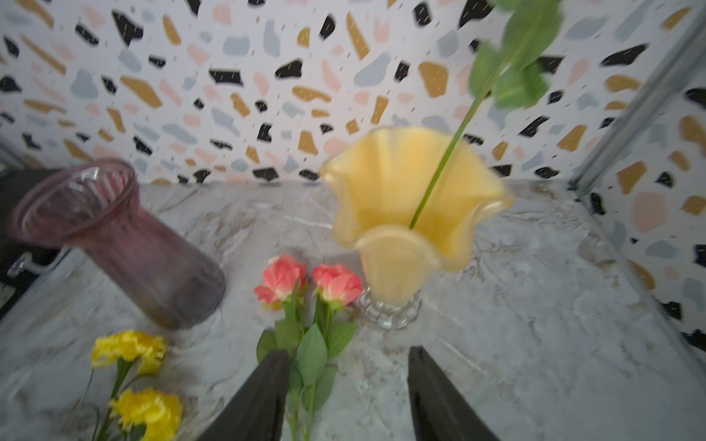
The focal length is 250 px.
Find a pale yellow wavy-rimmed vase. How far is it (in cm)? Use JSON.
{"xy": [378, 176], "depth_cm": 25.5}
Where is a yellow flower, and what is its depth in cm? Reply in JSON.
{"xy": [128, 345], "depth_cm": 30.0}
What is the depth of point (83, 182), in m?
0.256
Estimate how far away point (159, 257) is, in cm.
28.6
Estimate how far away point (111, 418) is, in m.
0.285
